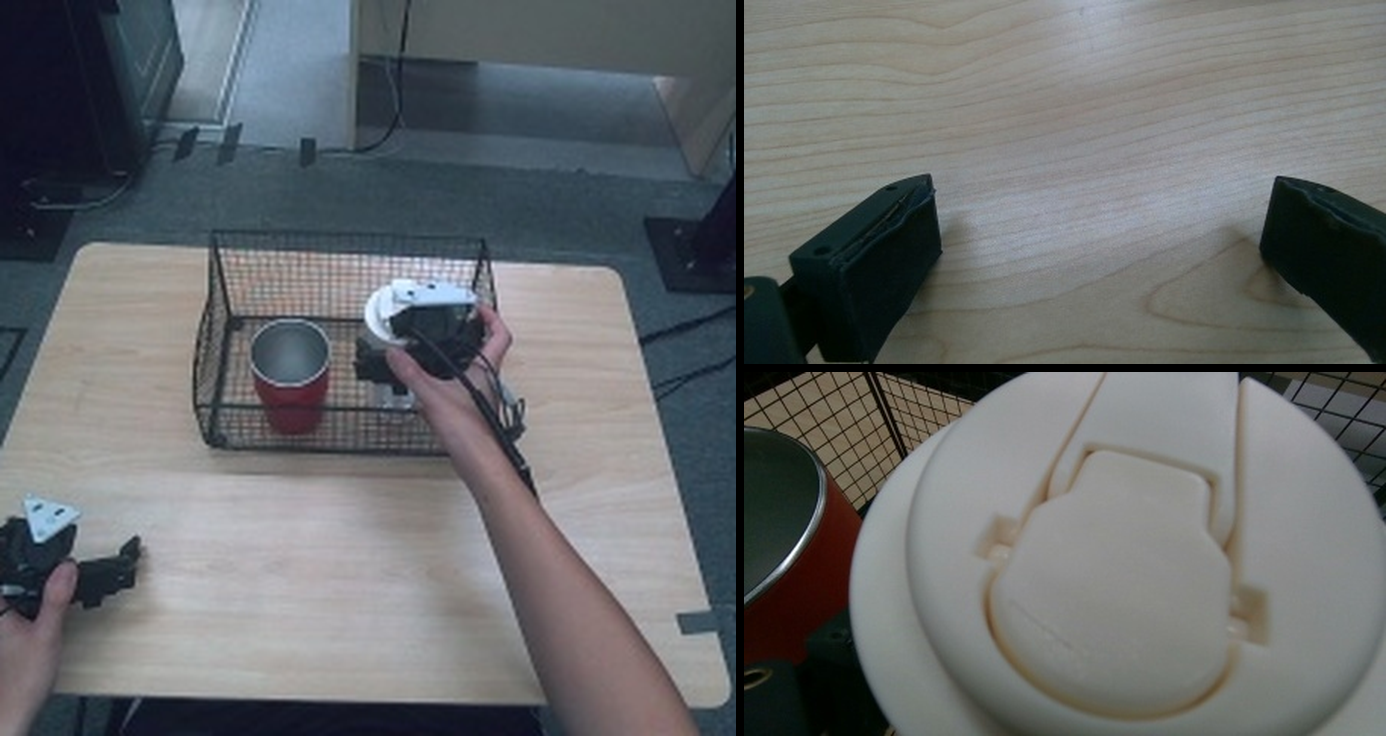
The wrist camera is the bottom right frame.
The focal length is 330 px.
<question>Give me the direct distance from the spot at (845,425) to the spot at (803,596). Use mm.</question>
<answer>357</answer>
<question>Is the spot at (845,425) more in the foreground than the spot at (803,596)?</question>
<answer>No.</answer>
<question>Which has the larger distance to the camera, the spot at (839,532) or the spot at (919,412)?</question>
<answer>spot at (919,412)</answer>
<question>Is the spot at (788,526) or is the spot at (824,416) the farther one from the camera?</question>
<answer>spot at (824,416)</answer>
